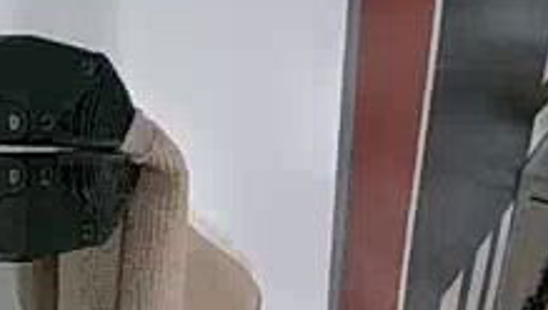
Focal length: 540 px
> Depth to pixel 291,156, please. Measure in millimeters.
About 533 millimeters
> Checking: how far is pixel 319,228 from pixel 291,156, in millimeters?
About 112 millimeters
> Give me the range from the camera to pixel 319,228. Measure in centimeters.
About 60.3 centimeters
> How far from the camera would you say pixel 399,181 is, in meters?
About 3.002 meters
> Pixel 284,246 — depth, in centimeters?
About 56.1 centimeters
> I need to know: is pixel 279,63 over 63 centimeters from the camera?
No
